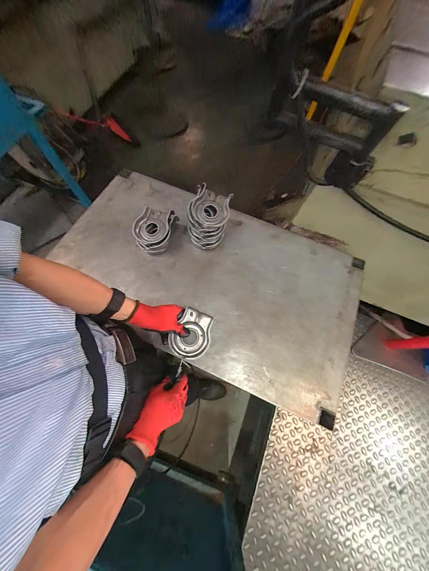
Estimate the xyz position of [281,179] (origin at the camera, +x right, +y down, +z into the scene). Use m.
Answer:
(0.192, -0.304, 0.560)

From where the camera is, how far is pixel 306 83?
32.6 centimetres

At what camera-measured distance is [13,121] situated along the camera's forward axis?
0.888 m

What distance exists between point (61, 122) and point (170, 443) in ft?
7.577

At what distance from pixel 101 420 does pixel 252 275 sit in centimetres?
47.6

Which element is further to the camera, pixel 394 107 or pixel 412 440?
pixel 412 440

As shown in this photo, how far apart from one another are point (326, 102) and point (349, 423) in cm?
113.6

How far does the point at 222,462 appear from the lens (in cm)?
101.6

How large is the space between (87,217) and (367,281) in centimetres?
111.0

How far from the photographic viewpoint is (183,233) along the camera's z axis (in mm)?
642

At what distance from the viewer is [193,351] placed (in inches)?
19.50

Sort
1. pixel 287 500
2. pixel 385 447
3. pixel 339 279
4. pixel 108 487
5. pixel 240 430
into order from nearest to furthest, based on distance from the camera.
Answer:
pixel 108 487
pixel 339 279
pixel 287 500
pixel 385 447
pixel 240 430

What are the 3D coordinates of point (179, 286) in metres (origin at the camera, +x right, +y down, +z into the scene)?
(-0.104, 0.003, 0.574)

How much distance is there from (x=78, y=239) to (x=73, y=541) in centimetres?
65.3

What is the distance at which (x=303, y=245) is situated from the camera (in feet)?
2.120

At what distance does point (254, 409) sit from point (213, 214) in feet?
3.541

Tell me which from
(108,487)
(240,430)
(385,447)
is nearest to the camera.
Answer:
(108,487)

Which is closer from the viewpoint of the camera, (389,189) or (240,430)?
(389,189)

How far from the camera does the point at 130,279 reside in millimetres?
575

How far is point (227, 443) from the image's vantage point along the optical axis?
1.055 meters

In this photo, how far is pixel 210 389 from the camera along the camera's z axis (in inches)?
43.40

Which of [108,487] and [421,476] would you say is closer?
[108,487]

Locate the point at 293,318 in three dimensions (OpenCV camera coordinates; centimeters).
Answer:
(22.3, 9.5, 55.2)
